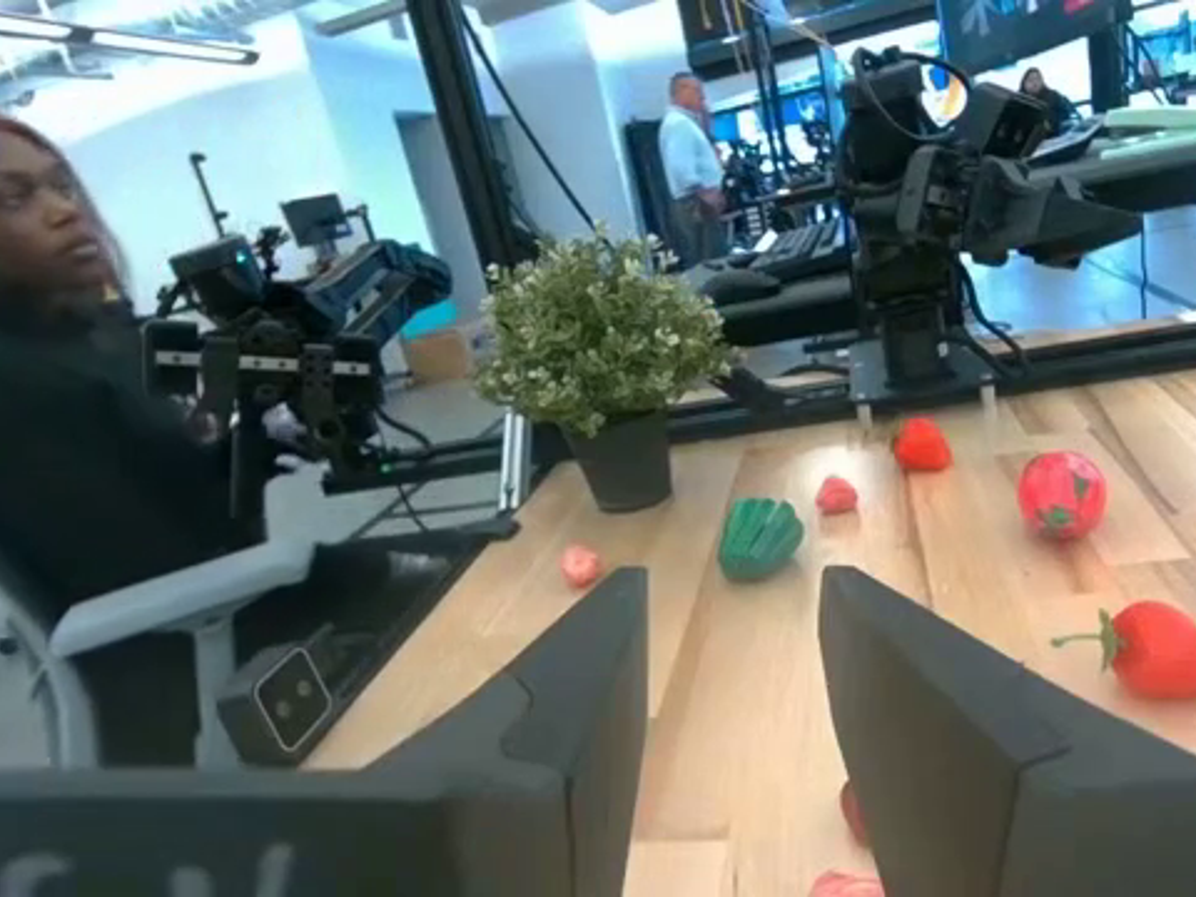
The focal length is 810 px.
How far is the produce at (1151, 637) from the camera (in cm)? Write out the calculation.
Physical size ≈ 3.8 cm
Edges: (1124, 684), (1170, 607)
Size in the image = √((1170 − 1124)² + (684 − 607)²) = 90 px
Depth = focal length × physical size ÷ size in the image = 810 × 3.8 ÷ 90 = 34.2 cm
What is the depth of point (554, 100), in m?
4.72
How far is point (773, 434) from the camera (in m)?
0.76
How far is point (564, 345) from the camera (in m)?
0.57
